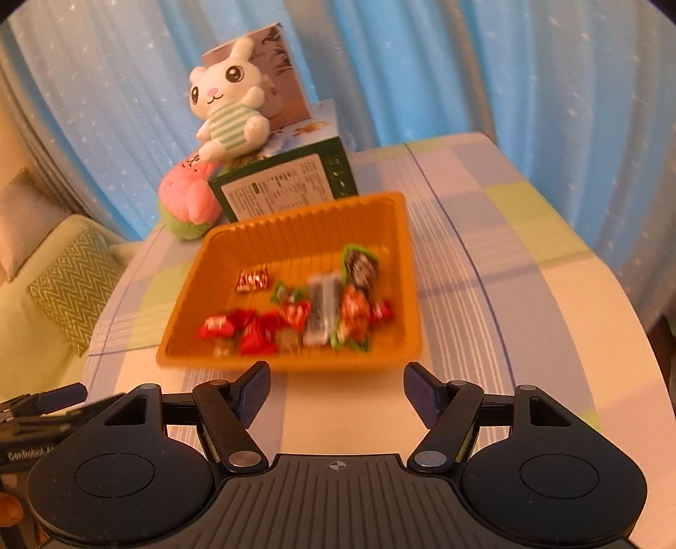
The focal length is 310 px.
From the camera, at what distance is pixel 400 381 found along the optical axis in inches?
11.09

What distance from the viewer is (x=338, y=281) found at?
0.352 m

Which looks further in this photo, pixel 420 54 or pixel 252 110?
pixel 420 54

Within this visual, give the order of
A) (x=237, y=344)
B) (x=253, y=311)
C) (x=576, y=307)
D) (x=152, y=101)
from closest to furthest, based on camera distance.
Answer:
(x=576, y=307) → (x=237, y=344) → (x=253, y=311) → (x=152, y=101)

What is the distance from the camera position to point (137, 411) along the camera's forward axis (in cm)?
7.2

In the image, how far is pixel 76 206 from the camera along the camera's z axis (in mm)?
1077

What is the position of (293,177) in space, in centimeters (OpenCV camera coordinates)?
(-6.1, -15.9, 41.9)

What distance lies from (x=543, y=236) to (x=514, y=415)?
0.355m

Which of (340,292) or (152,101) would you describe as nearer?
(340,292)

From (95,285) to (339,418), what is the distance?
1.198 meters

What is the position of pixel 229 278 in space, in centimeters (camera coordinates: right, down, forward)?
(-14.9, -1.8, 42.4)

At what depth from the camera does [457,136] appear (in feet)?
1.850

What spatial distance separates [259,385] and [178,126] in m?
0.904

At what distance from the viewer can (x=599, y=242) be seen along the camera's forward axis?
2.407 ft

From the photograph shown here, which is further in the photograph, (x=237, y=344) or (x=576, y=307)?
(x=237, y=344)

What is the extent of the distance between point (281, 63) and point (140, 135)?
0.706m

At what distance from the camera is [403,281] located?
273 mm

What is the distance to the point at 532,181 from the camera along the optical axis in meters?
0.678

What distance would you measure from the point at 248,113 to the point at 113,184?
1.046m

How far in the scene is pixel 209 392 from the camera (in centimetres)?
8.5

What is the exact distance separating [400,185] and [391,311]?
0.268 m

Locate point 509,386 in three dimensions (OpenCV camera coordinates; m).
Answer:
(0.153, 0.084, 0.244)

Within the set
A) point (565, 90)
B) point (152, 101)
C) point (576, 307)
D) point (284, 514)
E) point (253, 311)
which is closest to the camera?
point (284, 514)
